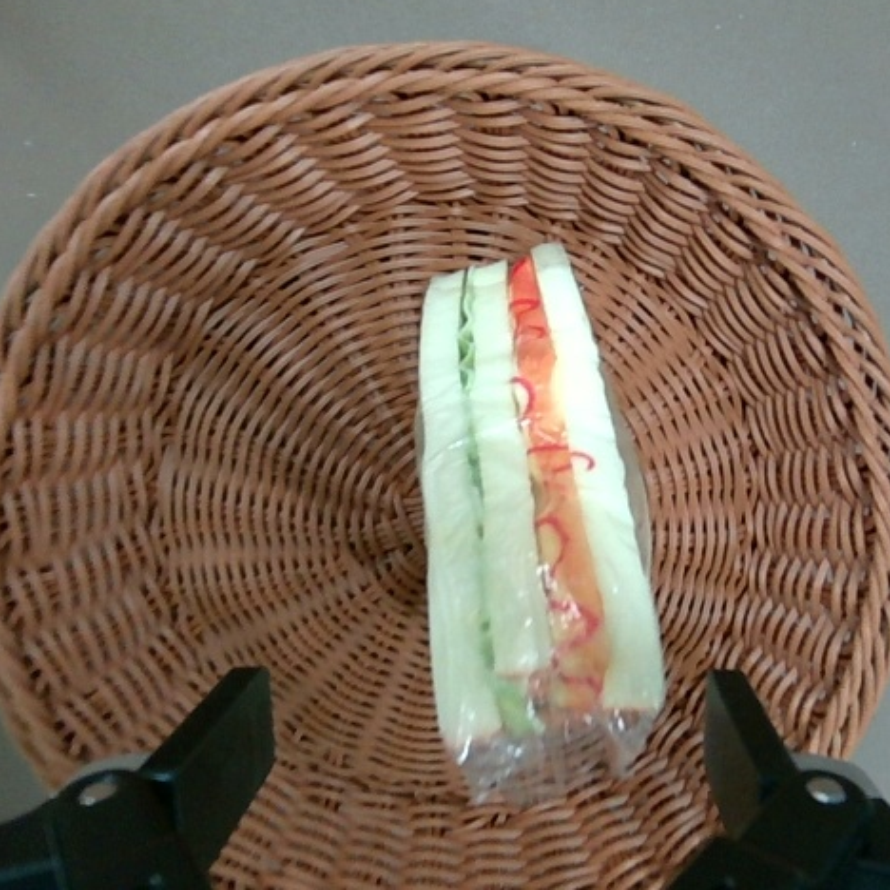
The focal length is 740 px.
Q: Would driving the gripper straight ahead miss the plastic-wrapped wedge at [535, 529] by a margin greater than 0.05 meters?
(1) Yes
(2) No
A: (2) No
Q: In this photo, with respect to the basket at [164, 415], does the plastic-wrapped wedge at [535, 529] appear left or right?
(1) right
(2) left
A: (1) right
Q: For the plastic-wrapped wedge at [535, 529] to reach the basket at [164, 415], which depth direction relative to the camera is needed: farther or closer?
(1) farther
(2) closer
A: (1) farther
